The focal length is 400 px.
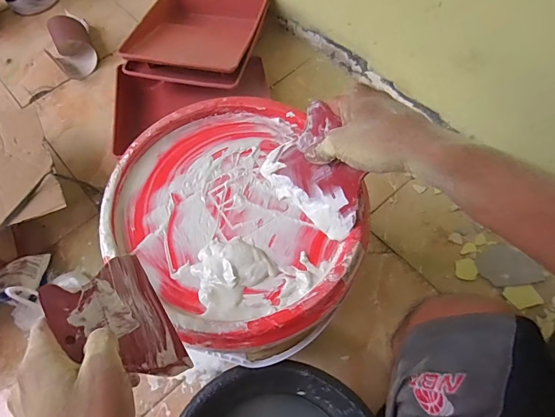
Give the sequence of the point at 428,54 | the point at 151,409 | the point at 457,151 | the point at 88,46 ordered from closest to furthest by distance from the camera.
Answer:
1. the point at 457,151
2. the point at 151,409
3. the point at 428,54
4. the point at 88,46

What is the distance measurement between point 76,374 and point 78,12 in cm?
122.2

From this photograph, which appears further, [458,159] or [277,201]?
[277,201]

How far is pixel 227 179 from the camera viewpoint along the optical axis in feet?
1.62

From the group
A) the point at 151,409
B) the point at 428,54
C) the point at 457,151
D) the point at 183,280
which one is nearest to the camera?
the point at 457,151

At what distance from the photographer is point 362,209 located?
449 mm

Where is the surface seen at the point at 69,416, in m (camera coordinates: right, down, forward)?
(-0.133, 0.133, 0.247)

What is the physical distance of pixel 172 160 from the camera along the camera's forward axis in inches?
19.97

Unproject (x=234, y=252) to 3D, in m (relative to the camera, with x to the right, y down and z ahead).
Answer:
(-0.048, 0.048, 0.438)

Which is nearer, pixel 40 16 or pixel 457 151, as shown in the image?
pixel 457 151

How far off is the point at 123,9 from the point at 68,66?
0.881ft

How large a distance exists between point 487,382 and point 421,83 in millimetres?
684

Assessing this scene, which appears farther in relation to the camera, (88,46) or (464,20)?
(88,46)

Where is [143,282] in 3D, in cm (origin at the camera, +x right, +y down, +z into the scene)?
(-13.4, 7.4, 39.3)

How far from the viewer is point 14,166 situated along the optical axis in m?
0.76

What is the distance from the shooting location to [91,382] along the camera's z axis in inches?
10.12

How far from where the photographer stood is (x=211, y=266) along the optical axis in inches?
17.12

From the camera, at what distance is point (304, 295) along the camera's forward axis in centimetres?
41.9

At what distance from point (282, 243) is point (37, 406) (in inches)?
10.88

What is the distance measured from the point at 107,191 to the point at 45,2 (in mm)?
1035

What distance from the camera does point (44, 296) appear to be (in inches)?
12.33

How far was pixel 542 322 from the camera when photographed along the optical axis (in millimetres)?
754

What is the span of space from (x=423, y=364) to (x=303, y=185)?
0.694ft
